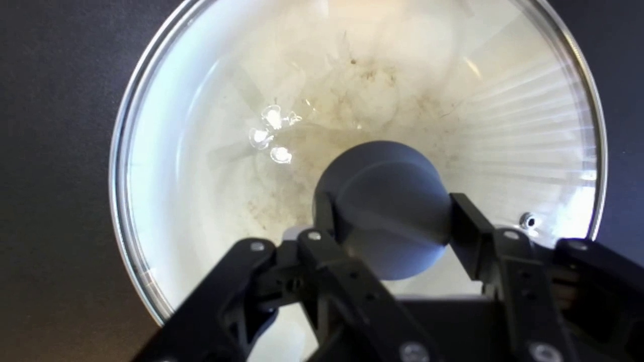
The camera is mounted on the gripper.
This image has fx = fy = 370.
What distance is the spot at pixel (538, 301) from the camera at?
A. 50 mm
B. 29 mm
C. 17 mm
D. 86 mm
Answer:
D.
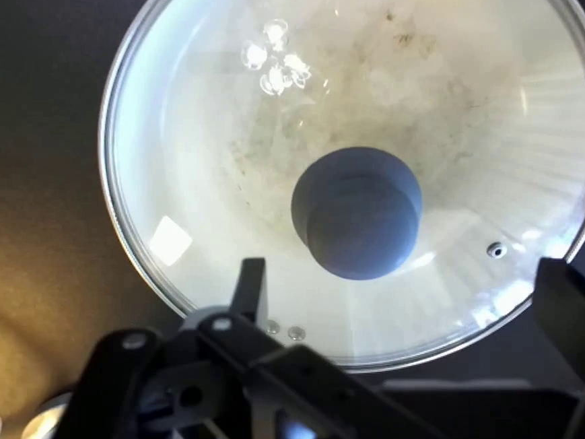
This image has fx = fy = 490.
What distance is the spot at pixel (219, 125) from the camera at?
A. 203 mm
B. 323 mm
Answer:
B.
